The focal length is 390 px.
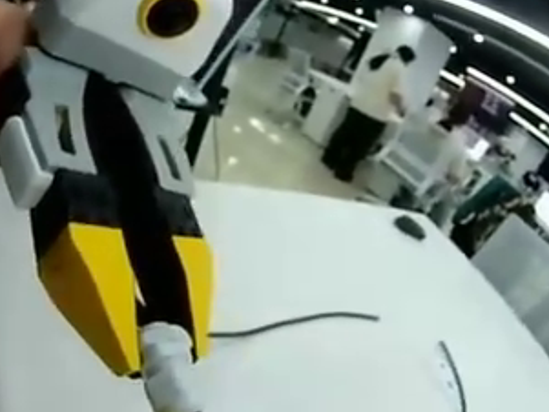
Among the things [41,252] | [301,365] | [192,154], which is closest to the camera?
[41,252]

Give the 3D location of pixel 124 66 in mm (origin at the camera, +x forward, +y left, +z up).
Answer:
(155, 62, 64)

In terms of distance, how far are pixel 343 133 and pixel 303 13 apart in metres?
2.95

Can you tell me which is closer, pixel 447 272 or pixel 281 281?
pixel 281 281

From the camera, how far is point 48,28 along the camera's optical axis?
0.13 m

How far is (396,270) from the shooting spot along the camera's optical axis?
765 millimetres

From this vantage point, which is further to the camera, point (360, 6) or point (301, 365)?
point (360, 6)

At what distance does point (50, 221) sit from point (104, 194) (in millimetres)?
21

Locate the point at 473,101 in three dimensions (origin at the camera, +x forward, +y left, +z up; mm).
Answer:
(3206, -1896, 1029)

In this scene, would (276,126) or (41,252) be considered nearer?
(41,252)

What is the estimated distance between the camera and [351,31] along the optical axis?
5.64m

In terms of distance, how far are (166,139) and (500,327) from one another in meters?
0.94

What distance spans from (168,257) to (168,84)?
0.291 feet

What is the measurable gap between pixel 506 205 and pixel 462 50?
4353 mm

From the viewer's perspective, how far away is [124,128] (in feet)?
0.50

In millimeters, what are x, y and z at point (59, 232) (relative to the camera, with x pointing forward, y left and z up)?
(104, 65, -7)

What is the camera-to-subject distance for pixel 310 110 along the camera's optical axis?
170.91 inches

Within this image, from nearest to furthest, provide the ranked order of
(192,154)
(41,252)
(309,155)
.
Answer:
(41,252) → (192,154) → (309,155)

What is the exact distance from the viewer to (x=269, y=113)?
4.66 metres

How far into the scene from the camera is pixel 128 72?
0.519 feet

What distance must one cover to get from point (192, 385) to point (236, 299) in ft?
1.22

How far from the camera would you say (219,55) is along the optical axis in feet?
1.94

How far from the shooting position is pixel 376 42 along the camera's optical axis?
5.41m
